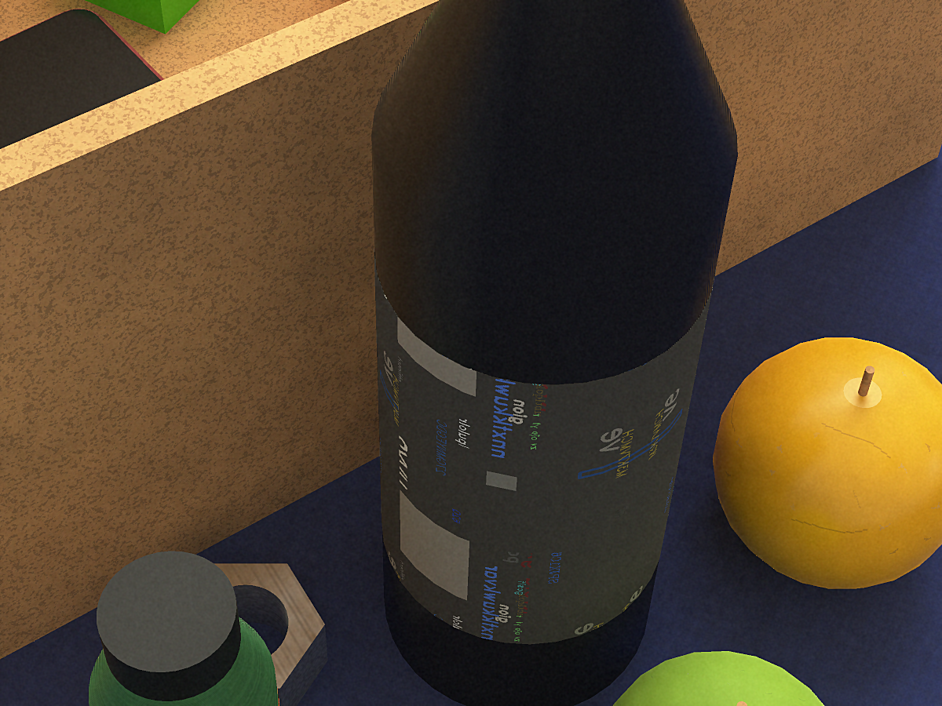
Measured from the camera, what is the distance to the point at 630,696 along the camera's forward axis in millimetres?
456

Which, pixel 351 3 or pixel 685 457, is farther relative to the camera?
pixel 685 457

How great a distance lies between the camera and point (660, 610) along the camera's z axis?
1.721 feet

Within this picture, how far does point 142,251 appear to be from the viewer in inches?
16.87

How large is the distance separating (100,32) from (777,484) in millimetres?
307

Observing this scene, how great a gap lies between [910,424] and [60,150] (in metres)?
0.234

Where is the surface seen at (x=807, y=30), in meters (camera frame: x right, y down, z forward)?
(0.098, -0.094, 0.533)

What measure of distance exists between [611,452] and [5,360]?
142 mm

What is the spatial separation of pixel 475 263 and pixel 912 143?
30.5 cm

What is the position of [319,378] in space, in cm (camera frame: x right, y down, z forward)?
(-4.2, 0.7, 50.8)

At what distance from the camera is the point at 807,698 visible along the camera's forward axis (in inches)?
17.73

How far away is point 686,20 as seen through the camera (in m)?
0.353

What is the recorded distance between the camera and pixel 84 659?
1.675 ft

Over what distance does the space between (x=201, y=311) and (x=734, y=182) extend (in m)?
0.191

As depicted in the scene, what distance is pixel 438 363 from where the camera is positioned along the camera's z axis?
39.2 cm

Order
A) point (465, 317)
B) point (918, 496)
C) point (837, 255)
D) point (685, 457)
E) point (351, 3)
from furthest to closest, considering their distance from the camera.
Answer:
point (837, 255)
point (685, 457)
point (918, 496)
point (351, 3)
point (465, 317)

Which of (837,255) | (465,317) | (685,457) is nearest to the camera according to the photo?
(465,317)

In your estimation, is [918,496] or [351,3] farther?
[918,496]

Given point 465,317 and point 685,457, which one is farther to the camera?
point 685,457

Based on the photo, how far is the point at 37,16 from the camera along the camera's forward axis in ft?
2.198

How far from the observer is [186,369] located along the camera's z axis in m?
0.470

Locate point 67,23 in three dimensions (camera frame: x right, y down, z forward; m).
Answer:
(-0.144, -0.118, 0.656)

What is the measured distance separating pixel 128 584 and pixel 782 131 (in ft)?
0.872
